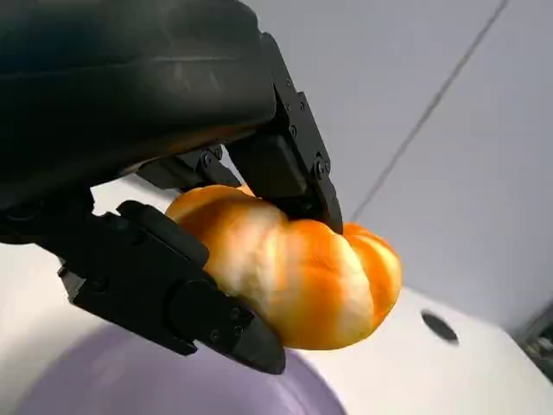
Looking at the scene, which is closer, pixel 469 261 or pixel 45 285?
pixel 45 285

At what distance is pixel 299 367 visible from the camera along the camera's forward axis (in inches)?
9.31

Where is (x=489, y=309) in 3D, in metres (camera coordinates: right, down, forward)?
(0.324, 0.158, 0.525)

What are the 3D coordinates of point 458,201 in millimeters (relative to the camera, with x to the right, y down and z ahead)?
(238, -9, 455)

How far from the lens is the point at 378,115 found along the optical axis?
0.407 meters

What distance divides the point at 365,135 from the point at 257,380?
30.4 cm

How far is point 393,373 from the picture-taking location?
1.042ft

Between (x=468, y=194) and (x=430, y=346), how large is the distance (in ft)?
0.672

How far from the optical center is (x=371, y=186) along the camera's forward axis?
0.446 metres

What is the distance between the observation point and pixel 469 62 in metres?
0.383

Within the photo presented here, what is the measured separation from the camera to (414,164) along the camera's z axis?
0.434 m

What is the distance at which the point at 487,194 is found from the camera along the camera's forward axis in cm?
45.1

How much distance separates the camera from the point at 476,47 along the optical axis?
0.376 meters

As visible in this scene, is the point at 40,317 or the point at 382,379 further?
the point at 382,379

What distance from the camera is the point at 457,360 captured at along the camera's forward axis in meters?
0.383

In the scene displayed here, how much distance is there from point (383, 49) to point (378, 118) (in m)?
0.077

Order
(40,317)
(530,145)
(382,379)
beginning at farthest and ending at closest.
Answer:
1. (530,145)
2. (382,379)
3. (40,317)

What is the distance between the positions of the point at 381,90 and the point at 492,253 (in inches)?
11.43

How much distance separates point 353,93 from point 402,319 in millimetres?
277

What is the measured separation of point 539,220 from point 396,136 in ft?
0.803

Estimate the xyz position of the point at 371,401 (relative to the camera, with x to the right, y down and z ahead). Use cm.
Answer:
(7.3, 15.7, 27.4)

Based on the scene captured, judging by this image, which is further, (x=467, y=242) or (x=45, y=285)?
(x=467, y=242)

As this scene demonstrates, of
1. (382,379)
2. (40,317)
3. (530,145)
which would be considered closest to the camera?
(40,317)
